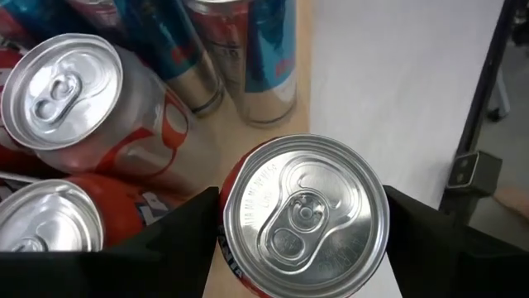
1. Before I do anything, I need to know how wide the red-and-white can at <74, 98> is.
0.054 metres
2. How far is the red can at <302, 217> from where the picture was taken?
0.085 metres
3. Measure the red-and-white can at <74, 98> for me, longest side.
0.134 metres
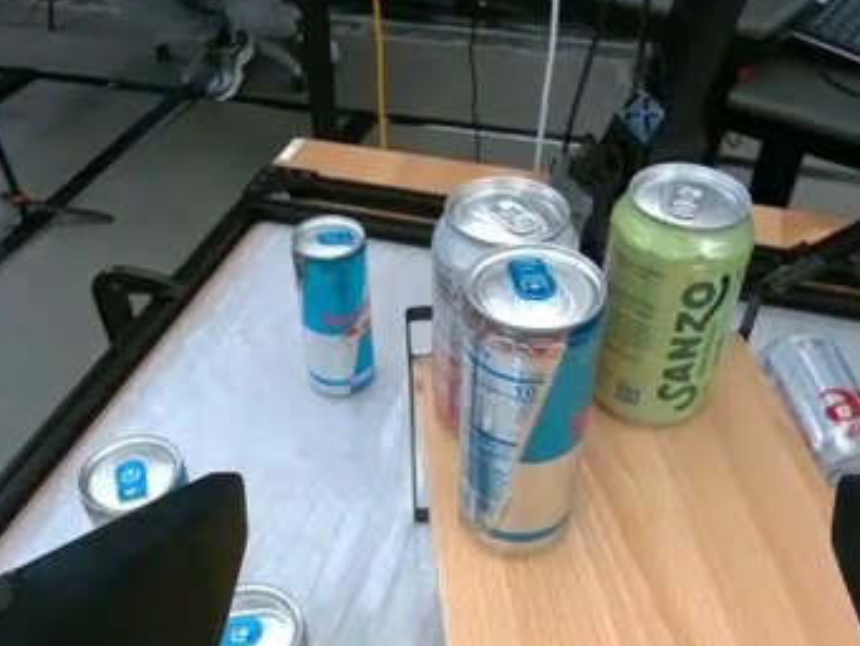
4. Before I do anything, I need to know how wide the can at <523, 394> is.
0.050 metres
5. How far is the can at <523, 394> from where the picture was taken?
0.305 metres
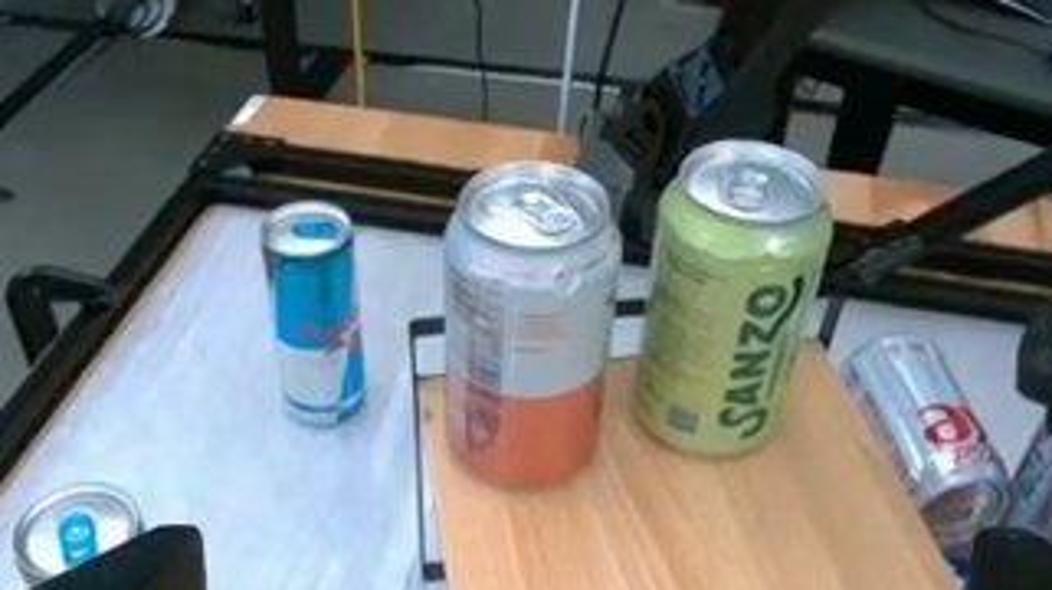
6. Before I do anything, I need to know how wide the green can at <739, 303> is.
0.058 metres
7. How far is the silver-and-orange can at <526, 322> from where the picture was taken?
0.377 metres
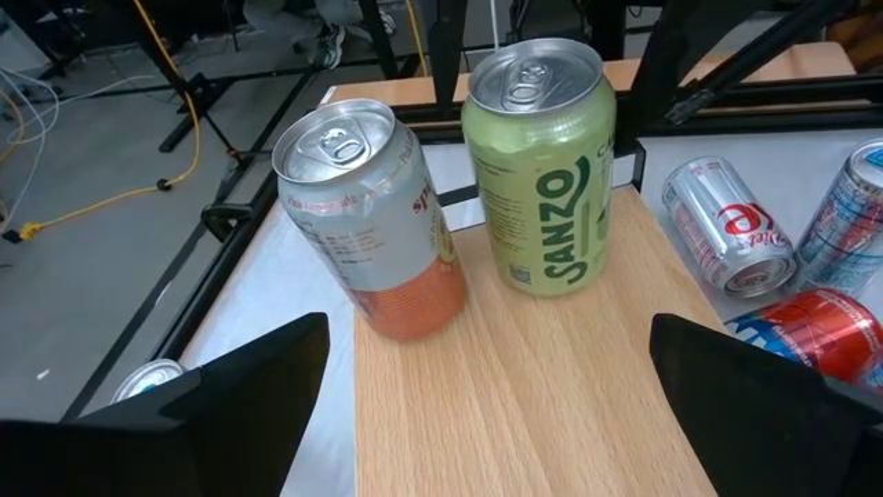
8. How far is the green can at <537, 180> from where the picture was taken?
0.184 metres
